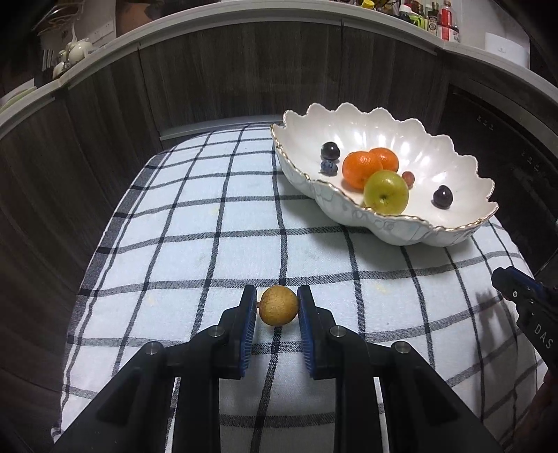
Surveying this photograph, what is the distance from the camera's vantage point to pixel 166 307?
151 millimetres

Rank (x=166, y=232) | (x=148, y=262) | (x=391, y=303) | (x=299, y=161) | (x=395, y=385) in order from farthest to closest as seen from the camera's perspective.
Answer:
(x=299, y=161) > (x=166, y=232) > (x=148, y=262) > (x=391, y=303) > (x=395, y=385)

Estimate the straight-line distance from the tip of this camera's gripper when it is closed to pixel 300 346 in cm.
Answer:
4.4

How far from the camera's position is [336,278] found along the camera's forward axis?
170mm

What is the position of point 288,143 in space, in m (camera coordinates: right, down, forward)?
(0.015, -0.112, 0.240)

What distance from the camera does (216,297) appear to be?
0.159m

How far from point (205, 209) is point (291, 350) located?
0.552ft

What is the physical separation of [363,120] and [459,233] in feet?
0.854

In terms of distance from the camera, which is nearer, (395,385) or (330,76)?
(395,385)

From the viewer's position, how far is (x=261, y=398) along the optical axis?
0.356ft

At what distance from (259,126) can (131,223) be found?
30.1 cm

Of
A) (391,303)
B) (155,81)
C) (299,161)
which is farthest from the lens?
(155,81)

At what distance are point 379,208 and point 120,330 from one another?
0.842 ft

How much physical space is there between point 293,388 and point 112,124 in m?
0.861

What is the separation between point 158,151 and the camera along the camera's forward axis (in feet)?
2.083

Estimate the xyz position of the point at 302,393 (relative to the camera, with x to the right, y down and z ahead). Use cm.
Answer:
(1.7, 10.0, 11.0)

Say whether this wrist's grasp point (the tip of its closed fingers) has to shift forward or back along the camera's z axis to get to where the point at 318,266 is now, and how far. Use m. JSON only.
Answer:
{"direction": "forward", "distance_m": 0.047}

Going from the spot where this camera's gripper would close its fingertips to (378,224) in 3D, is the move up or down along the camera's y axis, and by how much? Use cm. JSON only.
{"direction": "up", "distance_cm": 4.4}

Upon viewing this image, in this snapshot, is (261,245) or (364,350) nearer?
(364,350)

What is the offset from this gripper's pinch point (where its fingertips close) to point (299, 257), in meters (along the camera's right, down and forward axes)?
(0.021, -0.017, 0.054)

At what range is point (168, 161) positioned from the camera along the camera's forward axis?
0.308 metres

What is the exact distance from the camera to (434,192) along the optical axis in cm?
21.0

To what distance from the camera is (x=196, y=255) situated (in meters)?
0.186

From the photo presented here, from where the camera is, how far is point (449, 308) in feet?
0.447

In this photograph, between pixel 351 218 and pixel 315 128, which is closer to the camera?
pixel 351 218

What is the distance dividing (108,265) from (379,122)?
43.1 cm

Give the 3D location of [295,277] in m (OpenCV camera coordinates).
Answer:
(0.016, 0.033, 0.171)
